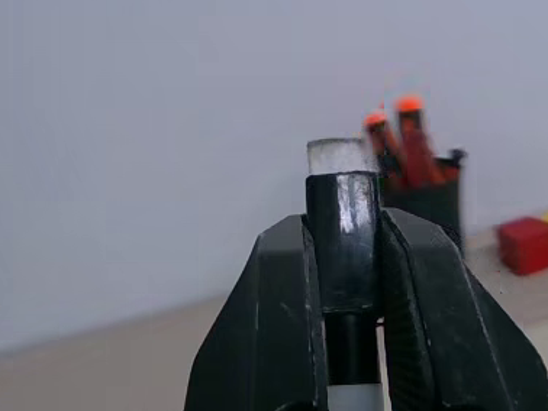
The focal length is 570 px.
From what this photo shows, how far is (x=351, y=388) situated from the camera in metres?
0.092

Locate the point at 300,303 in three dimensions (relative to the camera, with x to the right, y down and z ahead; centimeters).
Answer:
(0.3, 1.2, 7.2)

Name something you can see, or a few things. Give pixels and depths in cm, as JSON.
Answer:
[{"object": "slim marker", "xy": [345, 194], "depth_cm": 9.7}]

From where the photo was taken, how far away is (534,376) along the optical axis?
6.4 centimetres

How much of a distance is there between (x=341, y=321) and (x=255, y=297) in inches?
0.90

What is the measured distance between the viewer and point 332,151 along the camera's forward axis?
0.102 meters

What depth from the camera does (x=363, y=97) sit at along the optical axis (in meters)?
0.589

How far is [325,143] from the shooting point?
0.342ft

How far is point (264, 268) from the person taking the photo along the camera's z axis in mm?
80

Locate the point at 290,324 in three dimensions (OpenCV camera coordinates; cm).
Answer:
(0.2, 1.4, 6.9)

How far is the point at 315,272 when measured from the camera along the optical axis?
0.082 metres

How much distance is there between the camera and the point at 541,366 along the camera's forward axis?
0.214ft
